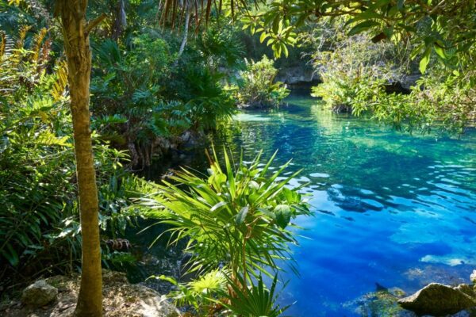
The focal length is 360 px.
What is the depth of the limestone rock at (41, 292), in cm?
287.1
